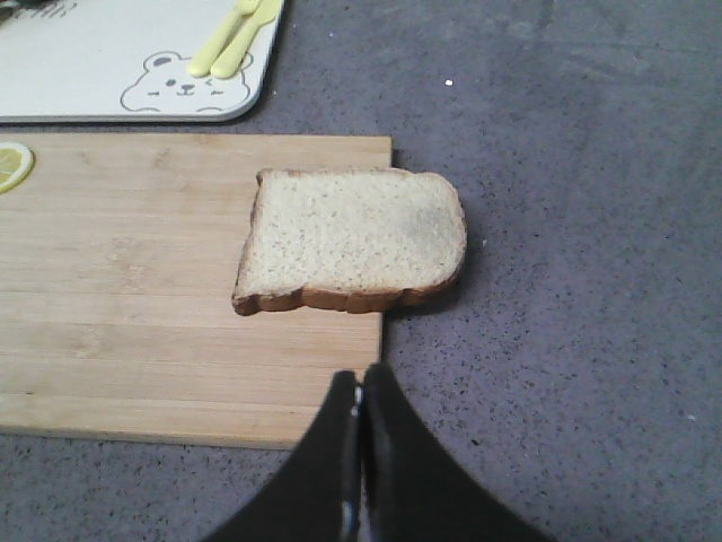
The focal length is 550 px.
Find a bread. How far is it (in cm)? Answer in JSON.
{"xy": [350, 239], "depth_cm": 34.3}
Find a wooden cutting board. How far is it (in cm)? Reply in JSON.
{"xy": [126, 344], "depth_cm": 32.5}
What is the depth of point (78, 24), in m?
0.576
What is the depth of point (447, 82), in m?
0.487
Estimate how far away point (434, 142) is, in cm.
44.0
